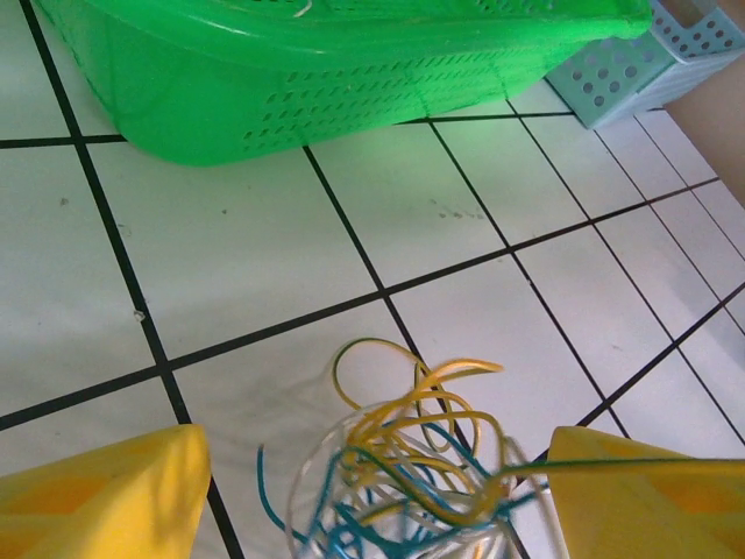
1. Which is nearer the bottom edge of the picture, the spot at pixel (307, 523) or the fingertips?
the spot at pixel (307, 523)
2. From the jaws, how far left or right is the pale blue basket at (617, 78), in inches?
7.7 to the right
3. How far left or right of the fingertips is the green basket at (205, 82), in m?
0.053 to the left
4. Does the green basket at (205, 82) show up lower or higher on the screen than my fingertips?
higher
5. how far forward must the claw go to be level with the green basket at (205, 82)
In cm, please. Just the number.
8.6
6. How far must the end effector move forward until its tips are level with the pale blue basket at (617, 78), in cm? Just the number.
33.3
